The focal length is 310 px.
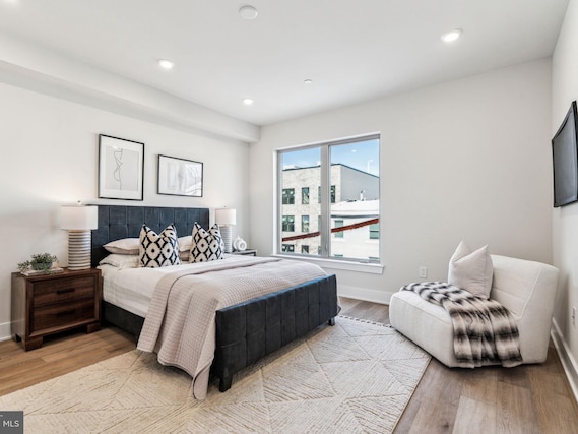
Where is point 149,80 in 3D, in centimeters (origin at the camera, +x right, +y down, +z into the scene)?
(-157, -153, 343)

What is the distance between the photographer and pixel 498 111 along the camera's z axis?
329cm

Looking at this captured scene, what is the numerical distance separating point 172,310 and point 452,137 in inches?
133

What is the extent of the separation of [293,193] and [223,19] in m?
2.98

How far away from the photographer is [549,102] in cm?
305

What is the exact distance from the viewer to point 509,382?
6.92 feet

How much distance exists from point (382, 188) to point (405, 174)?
33cm

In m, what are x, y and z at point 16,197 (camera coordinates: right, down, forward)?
(-2.51, -0.18, 2.77)

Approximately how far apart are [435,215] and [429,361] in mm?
1793

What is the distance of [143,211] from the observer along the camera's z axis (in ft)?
12.2

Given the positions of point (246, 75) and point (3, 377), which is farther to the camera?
point (246, 75)

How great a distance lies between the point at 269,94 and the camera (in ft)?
12.7

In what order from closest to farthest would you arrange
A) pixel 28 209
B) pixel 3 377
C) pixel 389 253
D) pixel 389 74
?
1. pixel 3 377
2. pixel 28 209
3. pixel 389 74
4. pixel 389 253

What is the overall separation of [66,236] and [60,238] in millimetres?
55

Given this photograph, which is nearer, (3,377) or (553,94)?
(3,377)

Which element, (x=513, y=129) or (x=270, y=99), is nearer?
(x=513, y=129)

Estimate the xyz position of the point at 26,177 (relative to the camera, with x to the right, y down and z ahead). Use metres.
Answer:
(-2.47, -0.37, 2.84)

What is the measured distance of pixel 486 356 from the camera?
2.28 meters

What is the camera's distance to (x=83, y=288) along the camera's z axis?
285 centimetres

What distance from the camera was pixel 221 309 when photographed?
2.00 meters

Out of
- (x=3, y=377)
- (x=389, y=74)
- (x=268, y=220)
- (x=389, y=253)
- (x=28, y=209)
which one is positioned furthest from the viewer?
(x=268, y=220)

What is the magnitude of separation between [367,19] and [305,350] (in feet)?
8.79

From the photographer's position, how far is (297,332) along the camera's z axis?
260 cm
